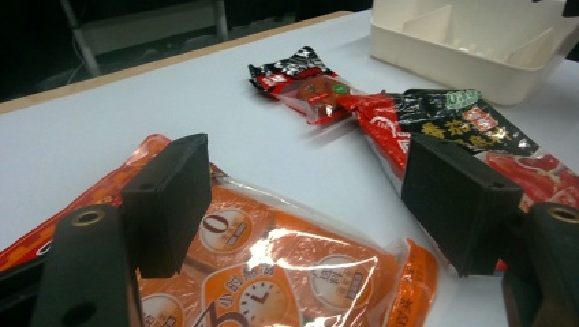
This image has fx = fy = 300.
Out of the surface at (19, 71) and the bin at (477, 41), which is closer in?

the bin at (477, 41)

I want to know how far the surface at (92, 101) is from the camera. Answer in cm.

~35.6 centimetres

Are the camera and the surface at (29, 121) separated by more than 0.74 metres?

no

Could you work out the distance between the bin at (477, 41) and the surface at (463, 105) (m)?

~0.210 metres

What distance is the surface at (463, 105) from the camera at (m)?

~0.306 metres

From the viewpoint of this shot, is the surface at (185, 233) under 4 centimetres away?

no

